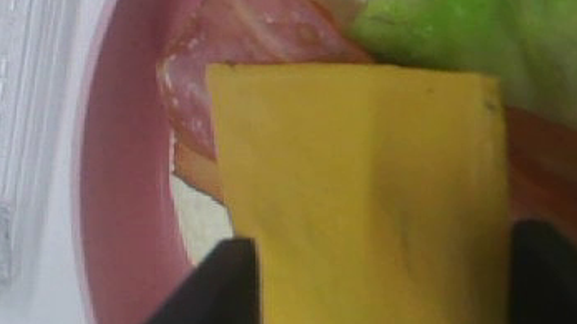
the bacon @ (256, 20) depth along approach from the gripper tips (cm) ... 7
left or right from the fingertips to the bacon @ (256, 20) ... left
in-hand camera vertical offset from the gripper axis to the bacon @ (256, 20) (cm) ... up: 2
